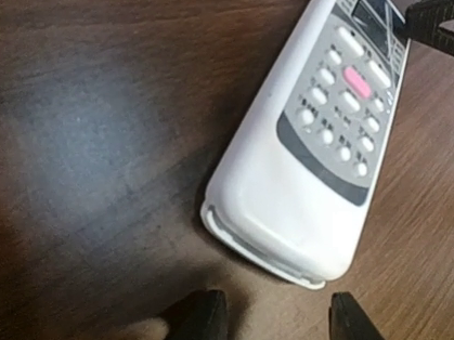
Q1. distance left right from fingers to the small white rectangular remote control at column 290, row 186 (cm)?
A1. 0.3 cm right.

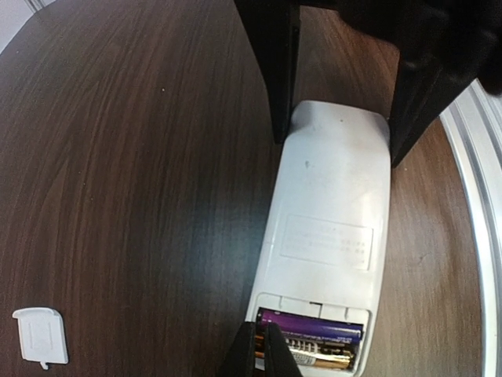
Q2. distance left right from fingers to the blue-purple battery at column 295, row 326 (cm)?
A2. 1.4 cm right.

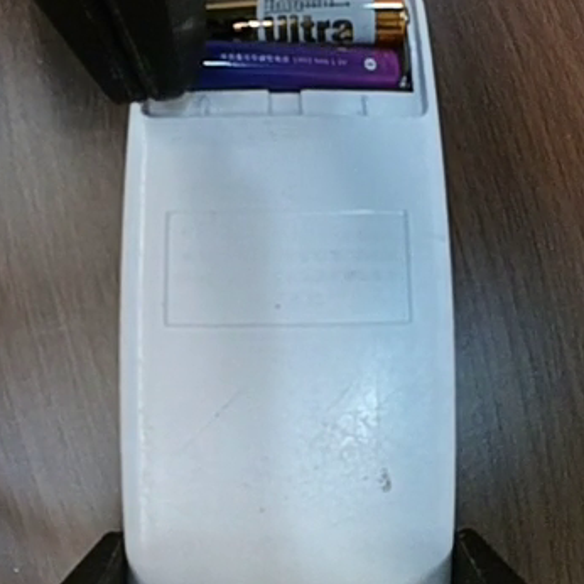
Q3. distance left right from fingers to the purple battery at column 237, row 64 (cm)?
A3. 0.9 cm left.

